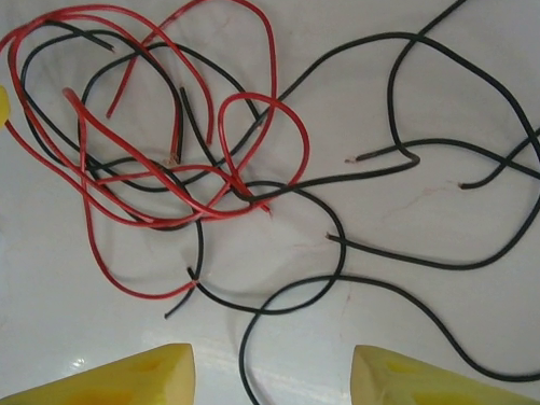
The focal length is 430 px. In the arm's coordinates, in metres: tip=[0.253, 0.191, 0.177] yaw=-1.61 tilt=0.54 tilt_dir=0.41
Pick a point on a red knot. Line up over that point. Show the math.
Red knot: at (174, 186)
Where the gripper would land: (342, 275)
Error right in the picture ≈ -0.098 m
Error up in the picture ≈ 0.052 m
Picture right, in the arm's axes = (cos(yaw), sin(yaw)) = (cos(-1.61), sin(-1.61)) = (-0.039, -0.999)
Picture up, in the arm's axes = (-sin(yaw), cos(yaw)) = (0.999, -0.039)
Move = error right × picture right + error up × picture up = -0.098 × (-0.039, -0.999) + 0.052 × (0.999, -0.039) = (0.056, 0.096) m
Goal = tip + move = (0.253, 0.191) + (0.056, 0.096) = (0.309, 0.287) m
Length of the move = √(0.056² + 0.096²) = 0.111 m
Already lined up (within 0.02 m)? 0.111 ≥ 0.02, so no
